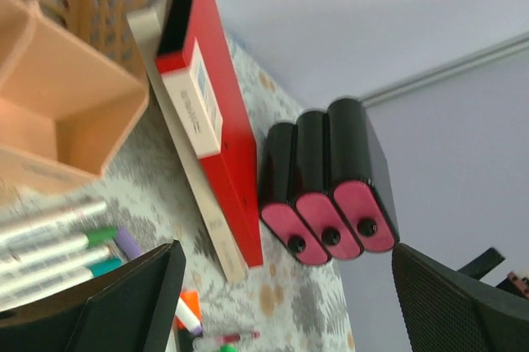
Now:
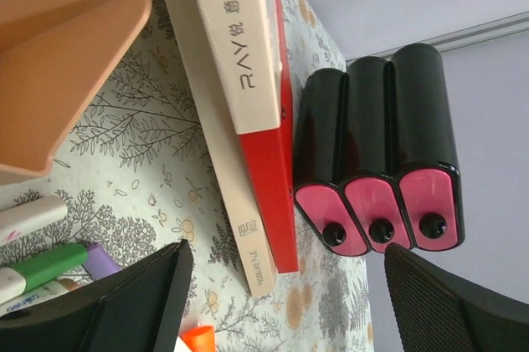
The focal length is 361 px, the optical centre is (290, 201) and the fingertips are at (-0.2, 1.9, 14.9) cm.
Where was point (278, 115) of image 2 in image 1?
[219, 146]
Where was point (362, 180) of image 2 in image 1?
[307, 196]
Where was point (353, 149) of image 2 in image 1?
[300, 175]
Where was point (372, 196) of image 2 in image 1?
[317, 209]
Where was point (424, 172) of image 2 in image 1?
[348, 184]
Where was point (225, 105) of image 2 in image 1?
[190, 143]
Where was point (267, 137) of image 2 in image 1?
[214, 158]
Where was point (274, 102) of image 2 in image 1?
[213, 137]
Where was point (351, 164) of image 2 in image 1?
[299, 186]
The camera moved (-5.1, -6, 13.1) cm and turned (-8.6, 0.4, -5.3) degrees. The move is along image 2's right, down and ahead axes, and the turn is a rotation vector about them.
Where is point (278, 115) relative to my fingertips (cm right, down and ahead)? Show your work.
Match in image 1: (219, 146)
Lens distortion: small
Without the rotation = (219, 146) rotated by (8.6, -0.4, 5.3) degrees = (222, 82)
Shift in x = 222 − 278 = -56 px
Pixels from centre = 222 − 290 = -68 px
Depth = (focal length × move right − pixels from centre × move ahead) ÷ shift = (361 × (-5.1) − (-68) × 13.1) ÷ (-56) = (-1841.1 − (-890.8)) ÷ (-56) = -950.3 ÷ (-56) = 17.0 cm
Right of the camera = (x − centre x) × depth ÷ focal length = (278 − 290) × 17.0 ÷ 361 = -0.6 cm
Down from the camera = (y − centre y) × depth ÷ focal length = (115 − 201) × 17.0 ÷ 361 = -4.0 cm
Offset = (right, down, depth) − fingertips = (-0.6, -4.0, 17.0) − (-0.2, 1.9, 14.9) = (-0.4, -5.9, 2.1) cm
Between the fingers? no
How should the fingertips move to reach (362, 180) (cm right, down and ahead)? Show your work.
Match in image 1: (307, 196)
Lens distortion: small
Without the rotation = (307, 196) rotated by (8.6, -0.4, 5.3) degrees = (308, 143)
Shift in x = 308 − 362 = -54 px
Pixels from centre = 308 − 290 = 18 px
Depth = (focal length × move right − pixels from centre × move ahead) ÷ shift = (361 × (-5.1) − 18 × 13.1) ÷ (-54) = (-1841.1 − 235.8) ÷ (-54) = -2076.9 ÷ (-54) = 38.5 cm
Right of the camera = (x − centre x) × depth ÷ focal length = (362 − 290) × 38.5 ÷ 361 = 7.7 cm
Down from the camera = (y − centre y) × depth ÷ focal length = (180 − 201) × 38.5 ÷ 361 = -2.2 cm
Offset = (right, down, depth) − fingertips = (7.7, -2.2, 38.5) − (-0.2, 1.9, 14.9) = (7.9, -4.1, 23.6) cm
Between the fingers? no
